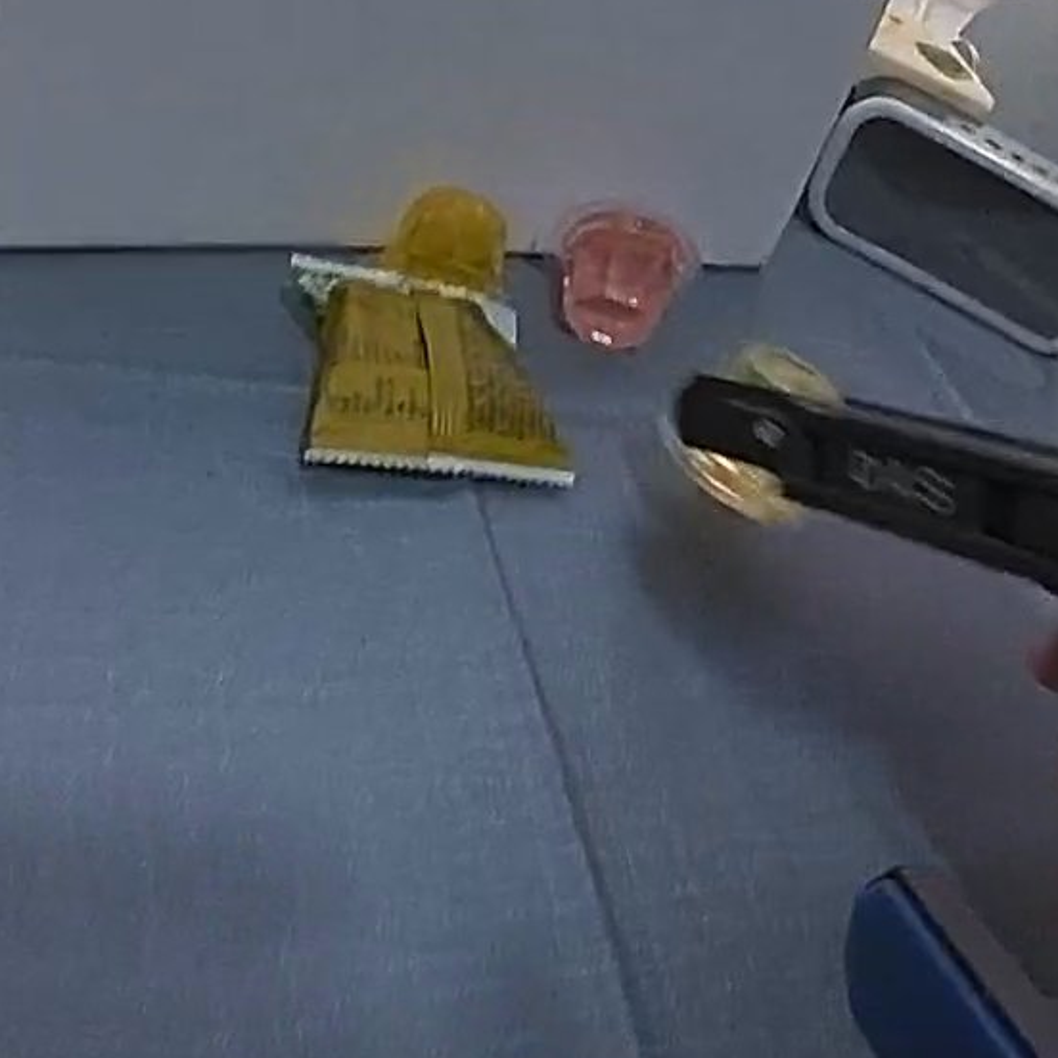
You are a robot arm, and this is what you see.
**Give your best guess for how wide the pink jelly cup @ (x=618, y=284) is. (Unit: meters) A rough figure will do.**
0.04m

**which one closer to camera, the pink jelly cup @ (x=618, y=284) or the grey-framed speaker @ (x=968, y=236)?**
the pink jelly cup

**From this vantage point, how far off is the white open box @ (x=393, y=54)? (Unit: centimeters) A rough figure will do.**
31cm

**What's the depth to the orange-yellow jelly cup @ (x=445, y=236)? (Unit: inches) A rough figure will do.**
13in

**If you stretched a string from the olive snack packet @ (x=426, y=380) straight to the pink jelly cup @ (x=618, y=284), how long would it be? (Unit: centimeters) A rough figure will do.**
9cm

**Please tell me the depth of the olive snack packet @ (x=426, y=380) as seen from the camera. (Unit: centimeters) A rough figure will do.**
29cm

